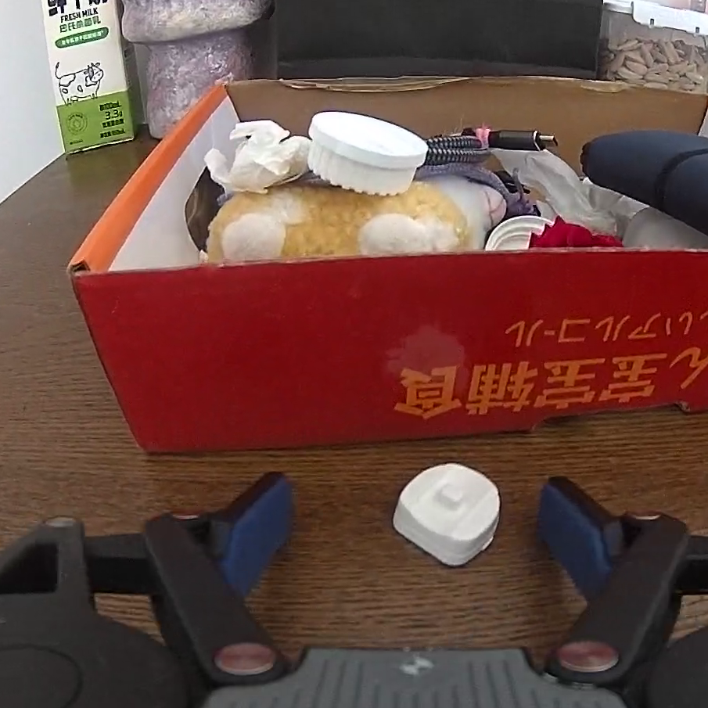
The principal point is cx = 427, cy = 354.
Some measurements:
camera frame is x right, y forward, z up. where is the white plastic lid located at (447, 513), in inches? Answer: 0.3, 6.1, -1.8
